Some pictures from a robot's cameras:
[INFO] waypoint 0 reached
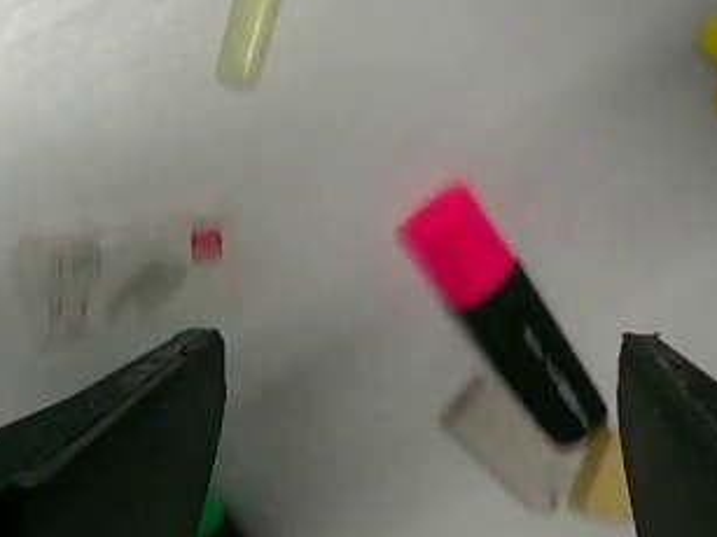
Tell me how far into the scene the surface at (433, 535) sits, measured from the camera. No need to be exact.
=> 32cm
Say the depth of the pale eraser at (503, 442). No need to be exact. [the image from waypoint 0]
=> 31cm
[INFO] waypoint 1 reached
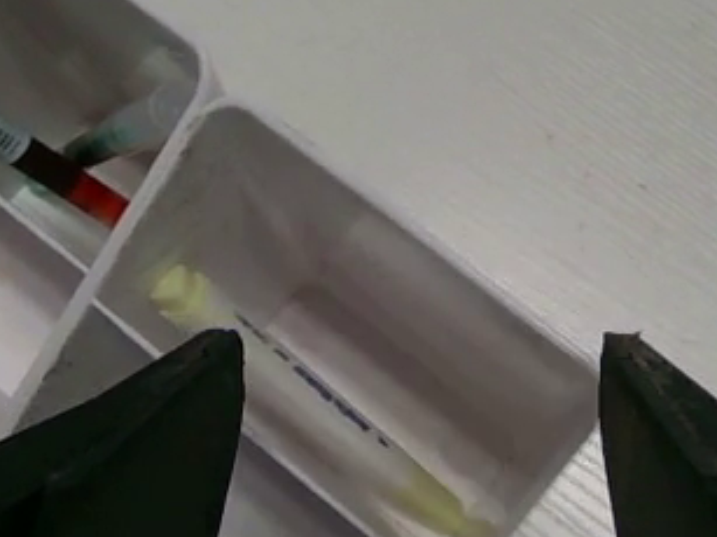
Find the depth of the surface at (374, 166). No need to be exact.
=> 32cm
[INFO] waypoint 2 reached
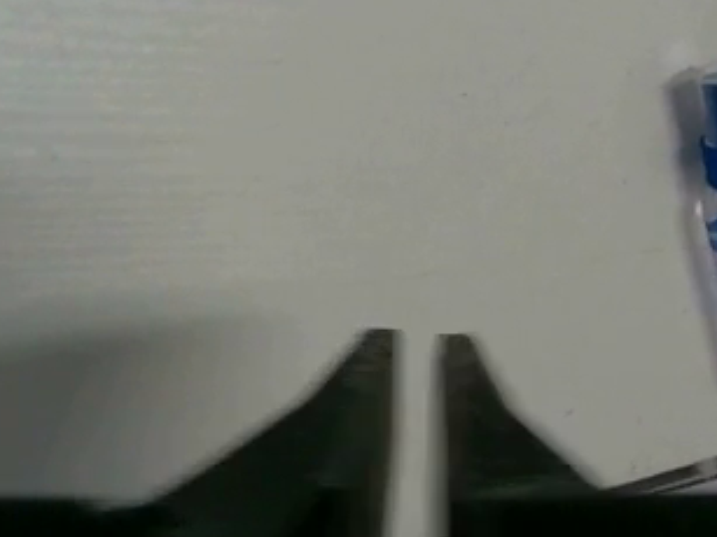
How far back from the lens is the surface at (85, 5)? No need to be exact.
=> 21cm
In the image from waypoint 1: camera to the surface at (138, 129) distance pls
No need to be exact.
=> 21cm
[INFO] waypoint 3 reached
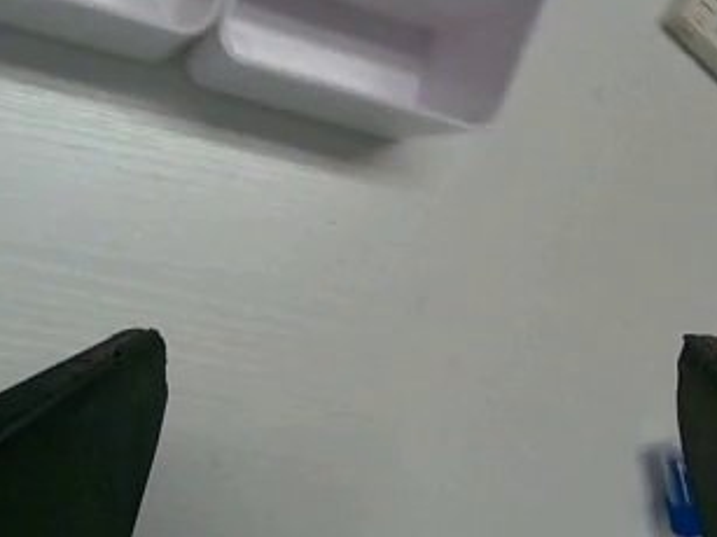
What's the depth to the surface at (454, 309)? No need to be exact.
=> 38cm
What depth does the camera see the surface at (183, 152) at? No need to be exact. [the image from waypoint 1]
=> 19cm
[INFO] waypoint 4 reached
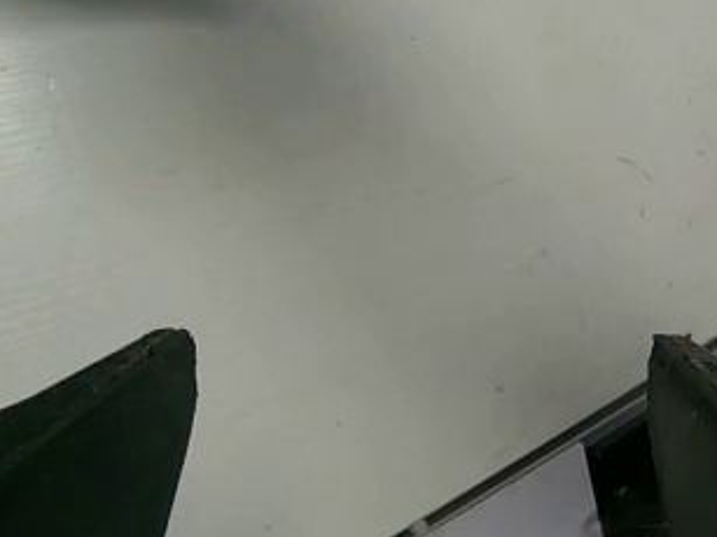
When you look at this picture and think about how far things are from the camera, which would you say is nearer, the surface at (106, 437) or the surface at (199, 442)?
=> the surface at (106, 437)
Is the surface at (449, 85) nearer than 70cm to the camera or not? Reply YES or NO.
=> YES
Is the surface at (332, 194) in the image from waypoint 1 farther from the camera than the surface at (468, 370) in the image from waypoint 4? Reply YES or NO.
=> NO
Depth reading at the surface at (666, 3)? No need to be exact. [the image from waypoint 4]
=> 63cm
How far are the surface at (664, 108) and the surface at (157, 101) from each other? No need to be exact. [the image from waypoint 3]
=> 22cm
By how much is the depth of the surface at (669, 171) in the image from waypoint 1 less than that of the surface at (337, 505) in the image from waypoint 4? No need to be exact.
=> 15cm
